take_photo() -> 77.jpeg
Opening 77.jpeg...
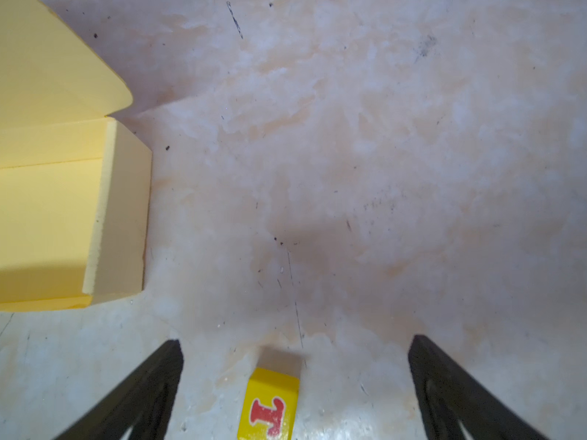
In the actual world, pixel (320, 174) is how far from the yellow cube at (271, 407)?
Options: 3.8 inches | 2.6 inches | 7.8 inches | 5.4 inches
5.4 inches
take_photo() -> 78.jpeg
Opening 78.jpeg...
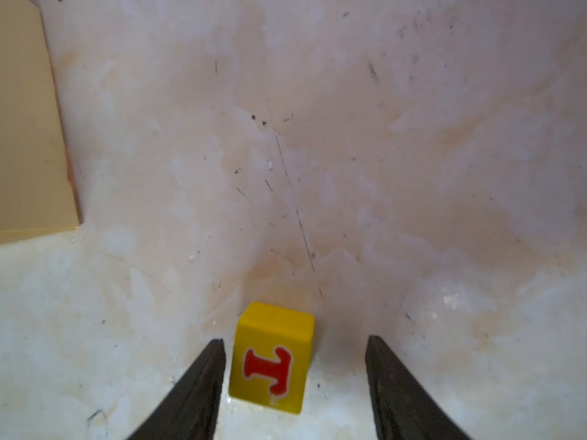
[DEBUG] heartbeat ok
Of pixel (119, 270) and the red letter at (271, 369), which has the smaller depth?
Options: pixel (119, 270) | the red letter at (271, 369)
the red letter at (271, 369)
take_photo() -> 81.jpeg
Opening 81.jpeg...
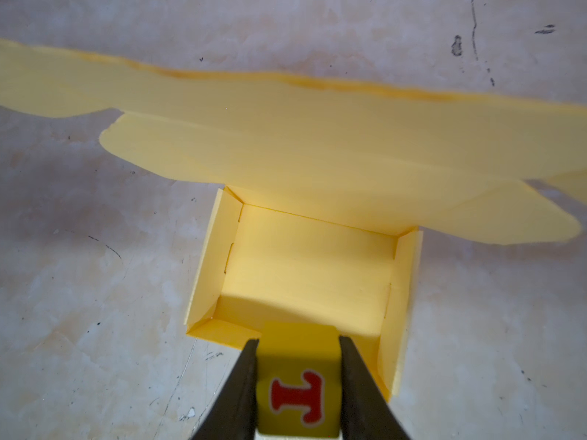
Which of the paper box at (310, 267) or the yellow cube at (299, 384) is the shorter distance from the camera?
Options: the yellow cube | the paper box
the yellow cube
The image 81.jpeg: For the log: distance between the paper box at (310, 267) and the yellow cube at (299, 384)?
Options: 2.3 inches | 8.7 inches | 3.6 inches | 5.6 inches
5.6 inches
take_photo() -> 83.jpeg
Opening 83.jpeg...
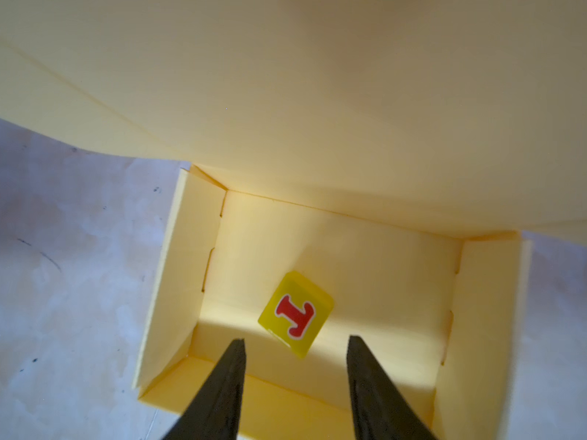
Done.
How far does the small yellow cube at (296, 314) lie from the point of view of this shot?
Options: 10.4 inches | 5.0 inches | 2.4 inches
5.0 inches
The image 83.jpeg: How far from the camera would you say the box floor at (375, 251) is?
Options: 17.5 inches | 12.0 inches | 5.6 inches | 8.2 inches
5.6 inches
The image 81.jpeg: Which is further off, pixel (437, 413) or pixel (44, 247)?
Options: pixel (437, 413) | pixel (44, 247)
pixel (44, 247)
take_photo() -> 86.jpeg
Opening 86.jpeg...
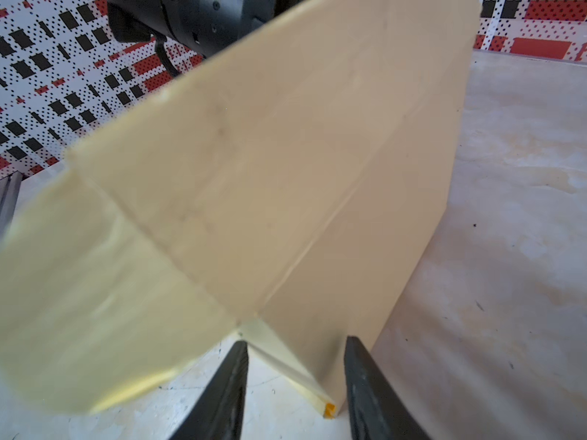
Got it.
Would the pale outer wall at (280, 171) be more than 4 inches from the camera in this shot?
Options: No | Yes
No
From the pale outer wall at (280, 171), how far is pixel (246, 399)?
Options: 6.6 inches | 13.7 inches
6.6 inches
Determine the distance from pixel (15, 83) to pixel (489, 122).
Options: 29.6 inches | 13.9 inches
29.6 inches
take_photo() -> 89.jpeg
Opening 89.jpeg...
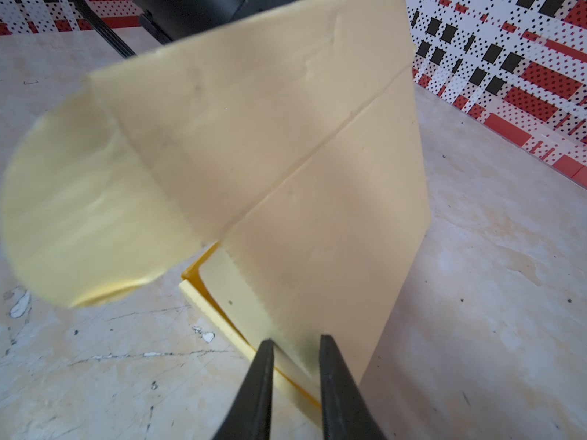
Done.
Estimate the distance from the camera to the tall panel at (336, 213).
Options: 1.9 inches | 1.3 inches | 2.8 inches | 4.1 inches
4.1 inches
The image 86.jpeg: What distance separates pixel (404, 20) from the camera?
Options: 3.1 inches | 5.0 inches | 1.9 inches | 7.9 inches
3.1 inches
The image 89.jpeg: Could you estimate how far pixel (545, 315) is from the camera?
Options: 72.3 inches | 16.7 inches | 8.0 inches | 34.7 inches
8.0 inches
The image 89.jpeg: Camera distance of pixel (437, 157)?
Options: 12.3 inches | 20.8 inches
12.3 inches
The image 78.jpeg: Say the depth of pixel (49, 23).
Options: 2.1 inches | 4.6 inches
4.6 inches
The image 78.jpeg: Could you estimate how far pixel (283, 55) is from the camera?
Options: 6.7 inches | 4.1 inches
4.1 inches
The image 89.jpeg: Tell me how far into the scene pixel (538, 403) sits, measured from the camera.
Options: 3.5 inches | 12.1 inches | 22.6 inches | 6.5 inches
6.5 inches
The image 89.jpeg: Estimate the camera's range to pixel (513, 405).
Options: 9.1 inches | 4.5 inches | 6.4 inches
6.4 inches
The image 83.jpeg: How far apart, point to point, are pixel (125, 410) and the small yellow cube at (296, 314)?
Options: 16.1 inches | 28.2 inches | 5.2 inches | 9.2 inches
5.2 inches
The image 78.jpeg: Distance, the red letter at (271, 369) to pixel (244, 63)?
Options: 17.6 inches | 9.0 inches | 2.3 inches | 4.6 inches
4.6 inches
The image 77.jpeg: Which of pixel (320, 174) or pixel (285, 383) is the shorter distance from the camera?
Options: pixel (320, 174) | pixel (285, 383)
pixel (285, 383)
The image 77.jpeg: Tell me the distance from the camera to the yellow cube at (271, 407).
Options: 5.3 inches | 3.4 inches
5.3 inches
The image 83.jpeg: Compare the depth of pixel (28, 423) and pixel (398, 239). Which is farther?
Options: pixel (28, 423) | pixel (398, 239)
pixel (28, 423)
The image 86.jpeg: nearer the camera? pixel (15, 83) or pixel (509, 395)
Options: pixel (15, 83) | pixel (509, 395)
pixel (509, 395)
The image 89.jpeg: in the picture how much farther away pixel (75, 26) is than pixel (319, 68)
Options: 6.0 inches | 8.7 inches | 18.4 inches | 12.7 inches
12.7 inches
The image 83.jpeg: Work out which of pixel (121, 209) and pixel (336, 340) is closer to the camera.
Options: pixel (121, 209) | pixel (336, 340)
pixel (336, 340)
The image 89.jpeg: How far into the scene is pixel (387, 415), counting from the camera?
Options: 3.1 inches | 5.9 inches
5.9 inches
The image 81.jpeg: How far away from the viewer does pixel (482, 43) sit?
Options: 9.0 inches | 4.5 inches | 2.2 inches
9.0 inches
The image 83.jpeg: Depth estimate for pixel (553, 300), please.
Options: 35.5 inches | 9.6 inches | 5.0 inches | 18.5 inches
5.0 inches
